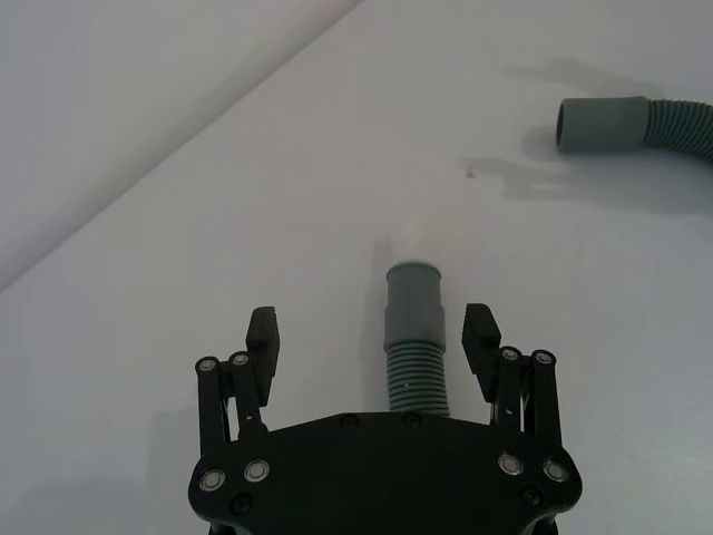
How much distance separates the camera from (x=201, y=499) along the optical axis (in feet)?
0.299

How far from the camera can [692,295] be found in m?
0.202

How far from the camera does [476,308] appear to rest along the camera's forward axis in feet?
0.527

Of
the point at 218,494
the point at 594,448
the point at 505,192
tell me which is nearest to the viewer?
the point at 218,494

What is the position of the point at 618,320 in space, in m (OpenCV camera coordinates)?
(0.121, 0.024, 0.201)

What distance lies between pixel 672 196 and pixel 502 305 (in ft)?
0.372

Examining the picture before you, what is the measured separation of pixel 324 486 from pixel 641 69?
32.5 cm

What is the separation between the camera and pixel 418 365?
0.169m

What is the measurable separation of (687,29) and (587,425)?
286 mm

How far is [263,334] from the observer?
0.152 metres

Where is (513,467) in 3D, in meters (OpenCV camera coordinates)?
(0.035, 0.044, 0.097)

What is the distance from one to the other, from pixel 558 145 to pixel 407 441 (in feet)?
0.719

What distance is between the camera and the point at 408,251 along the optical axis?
0.757 ft

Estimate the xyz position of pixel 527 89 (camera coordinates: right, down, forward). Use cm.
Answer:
(11.5, -12.0, 29.0)

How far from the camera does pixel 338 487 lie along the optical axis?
9.0 cm

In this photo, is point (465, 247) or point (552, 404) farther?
point (465, 247)

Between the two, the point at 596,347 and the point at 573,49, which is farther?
the point at 573,49

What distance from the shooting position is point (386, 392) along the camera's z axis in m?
0.198

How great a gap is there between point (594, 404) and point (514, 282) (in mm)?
65

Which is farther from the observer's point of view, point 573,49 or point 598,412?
point 573,49

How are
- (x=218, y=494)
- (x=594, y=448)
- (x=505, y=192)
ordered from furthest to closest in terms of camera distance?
(x=505, y=192) > (x=594, y=448) > (x=218, y=494)

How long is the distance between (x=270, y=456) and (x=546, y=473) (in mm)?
62

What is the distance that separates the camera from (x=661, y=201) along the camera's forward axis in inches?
9.04
